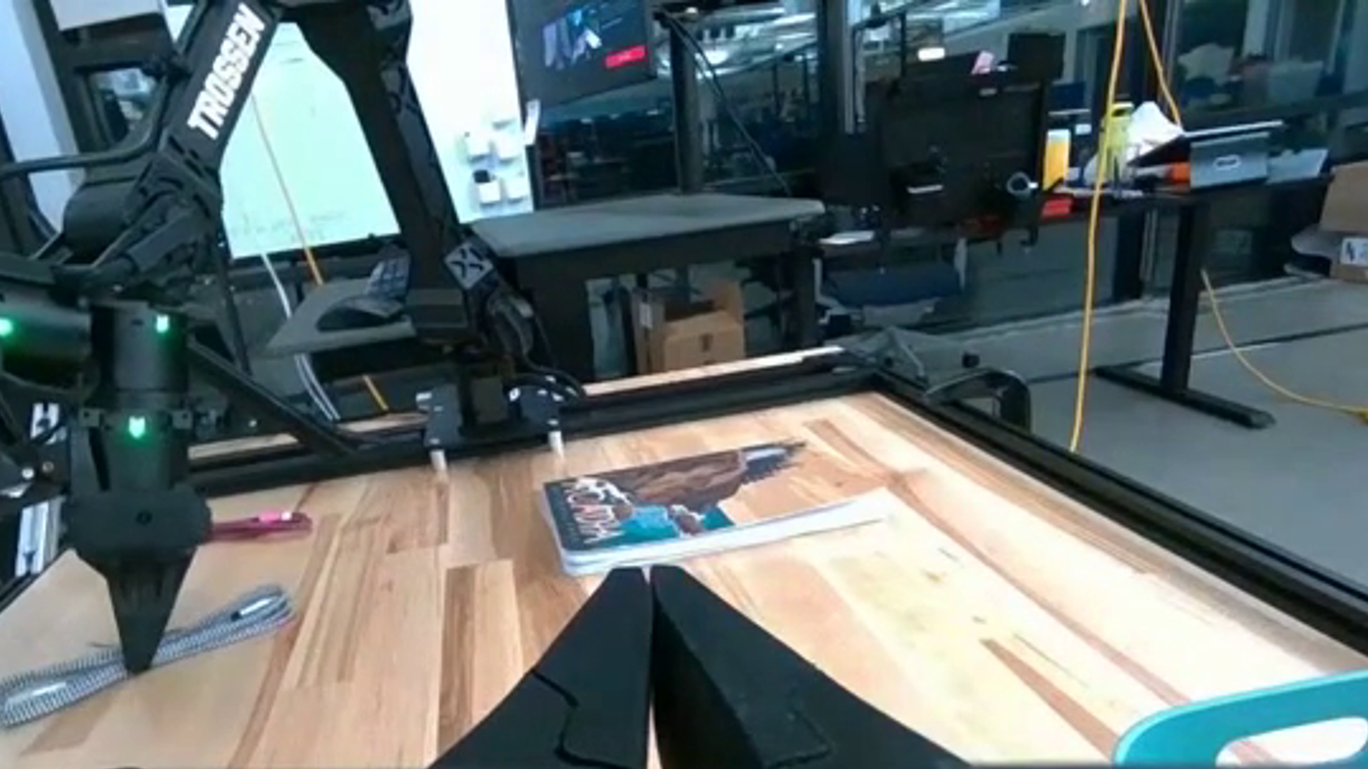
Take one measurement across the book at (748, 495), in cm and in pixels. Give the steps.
Physical span ≈ 22.0 cm
Edge pixels: (555, 531), (857, 476)
Apparent span = √((857 - 555)² + (531 - 476)²) = 307 px
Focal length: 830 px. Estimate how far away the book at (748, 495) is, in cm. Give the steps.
Distance = focal length · physical span / apparent span = 830 · 22.0 / 307 = 59.5 cm
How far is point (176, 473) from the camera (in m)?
0.432
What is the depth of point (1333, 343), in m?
3.138
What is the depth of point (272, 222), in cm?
297.4
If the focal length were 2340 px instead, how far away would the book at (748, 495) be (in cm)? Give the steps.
Distance = focal length · physical span / apparent span = 2340 · 22.0 / 307 = 167.7 cm
